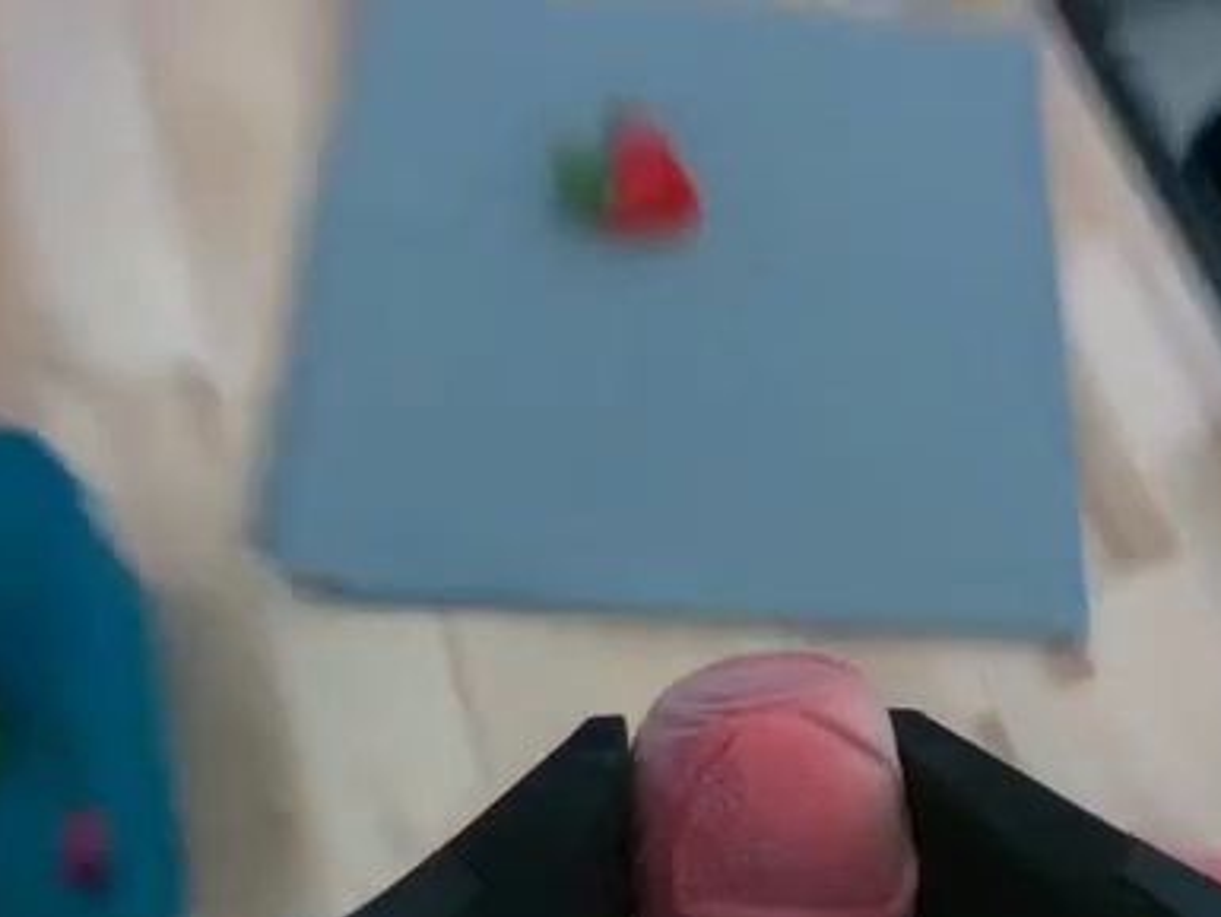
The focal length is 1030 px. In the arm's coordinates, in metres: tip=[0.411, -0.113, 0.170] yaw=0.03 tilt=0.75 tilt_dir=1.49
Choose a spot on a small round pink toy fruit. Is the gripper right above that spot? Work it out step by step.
Small round pink toy fruit: pixel (769, 810)
Going straight down, the gripper lands at: (752, 760)
Gap right in the picture ≈ -0.003 m
Gap up in the picture ≈ -0.009 m
Picture right, in the arm's axes = (cos(yaw), sin(yaw)) = (cos(0.03), sin(0.03)) = (1.000, 0.030)
Picture up, in the arm's axes = (-sin(yaw), cos(yaw)) = (-0.030, 1.000)
Move = gap right × picture right + gap up × picture up = -0.003 × (1.000, 0.030) + (-0.009) × (-0.030, 1.000) = (-0.003, -0.009) m
Target = tip + move = (0.411, -0.113) + (-0.003, -0.009) = (0.408, -0.122) m
Distance to move = √((-0.003)² + (-0.009)²) = 0.009 m
Lined up (within 0.02 m)? 0.009 < 0.02, so yes
